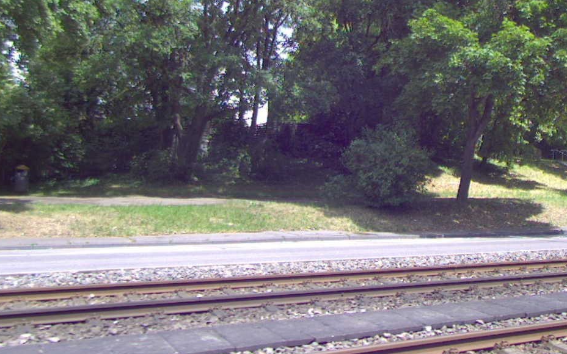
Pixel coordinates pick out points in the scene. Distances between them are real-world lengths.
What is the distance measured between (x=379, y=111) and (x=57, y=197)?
53.7 feet

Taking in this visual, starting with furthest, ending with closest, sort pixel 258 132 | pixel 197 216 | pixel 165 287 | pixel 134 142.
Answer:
pixel 258 132 > pixel 134 142 > pixel 197 216 > pixel 165 287

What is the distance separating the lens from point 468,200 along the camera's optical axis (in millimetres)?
22851

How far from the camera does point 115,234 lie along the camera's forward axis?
14.8 metres

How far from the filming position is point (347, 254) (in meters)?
10.7

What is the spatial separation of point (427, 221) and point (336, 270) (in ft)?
37.8

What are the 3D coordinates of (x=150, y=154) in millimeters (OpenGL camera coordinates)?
(-5963, 957, -27808)

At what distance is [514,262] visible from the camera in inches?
433

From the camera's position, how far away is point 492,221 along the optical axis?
2140 centimetres

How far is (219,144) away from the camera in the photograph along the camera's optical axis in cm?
3092

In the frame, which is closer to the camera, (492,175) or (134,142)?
(134,142)

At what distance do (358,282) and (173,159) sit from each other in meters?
20.4

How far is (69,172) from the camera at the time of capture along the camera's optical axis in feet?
92.1

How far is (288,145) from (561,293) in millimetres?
25310

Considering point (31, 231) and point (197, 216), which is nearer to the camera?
point (31, 231)

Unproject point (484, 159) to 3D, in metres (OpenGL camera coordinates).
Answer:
(12.84, 1.05, -37.48)

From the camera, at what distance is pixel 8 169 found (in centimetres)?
2714

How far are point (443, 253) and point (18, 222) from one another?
33.7 feet

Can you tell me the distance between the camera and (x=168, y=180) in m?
26.2

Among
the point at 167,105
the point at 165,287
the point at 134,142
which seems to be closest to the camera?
the point at 165,287

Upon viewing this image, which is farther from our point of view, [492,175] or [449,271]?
[492,175]

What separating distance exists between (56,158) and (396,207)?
1565 cm

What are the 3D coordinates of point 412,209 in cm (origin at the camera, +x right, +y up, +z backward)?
(460, -112, -2105)
